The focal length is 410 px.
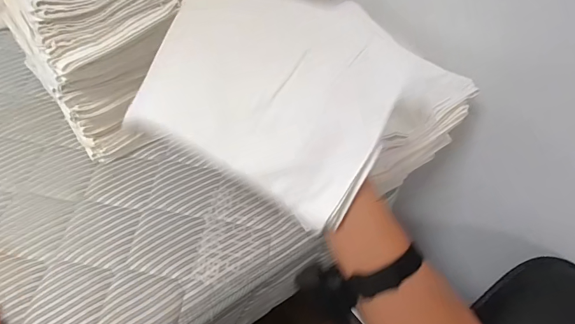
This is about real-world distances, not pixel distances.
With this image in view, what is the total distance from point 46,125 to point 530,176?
812mm

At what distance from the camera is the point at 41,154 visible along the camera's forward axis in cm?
66.5

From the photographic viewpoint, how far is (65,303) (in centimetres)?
49.8

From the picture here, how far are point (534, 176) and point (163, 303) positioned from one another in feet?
1.898

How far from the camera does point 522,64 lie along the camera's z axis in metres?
0.595

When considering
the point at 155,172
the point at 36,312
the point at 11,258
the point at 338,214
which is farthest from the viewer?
the point at 155,172

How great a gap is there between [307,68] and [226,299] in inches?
13.22

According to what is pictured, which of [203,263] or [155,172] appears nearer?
[203,263]

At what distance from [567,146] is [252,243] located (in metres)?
0.454

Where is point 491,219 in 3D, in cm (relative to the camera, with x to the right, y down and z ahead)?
(35.5, 10.1, 73.6)

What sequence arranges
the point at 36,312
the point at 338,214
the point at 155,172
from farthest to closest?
the point at 155,172 → the point at 36,312 → the point at 338,214

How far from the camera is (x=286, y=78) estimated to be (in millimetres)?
378

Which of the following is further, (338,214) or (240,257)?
(240,257)

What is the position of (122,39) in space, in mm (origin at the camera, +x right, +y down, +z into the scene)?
(-221, -162, 532)

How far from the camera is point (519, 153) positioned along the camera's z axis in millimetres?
655

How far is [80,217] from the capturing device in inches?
23.36

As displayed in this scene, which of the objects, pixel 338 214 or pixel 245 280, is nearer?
pixel 338 214

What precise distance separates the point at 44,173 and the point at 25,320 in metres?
0.249

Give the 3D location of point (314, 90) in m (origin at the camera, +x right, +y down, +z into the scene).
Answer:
(0.023, -0.064, 0.372)

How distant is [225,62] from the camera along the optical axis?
1.290 ft

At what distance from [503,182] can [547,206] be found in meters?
0.073

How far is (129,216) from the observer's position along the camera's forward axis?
1.964ft

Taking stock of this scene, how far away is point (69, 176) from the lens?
25.16 inches
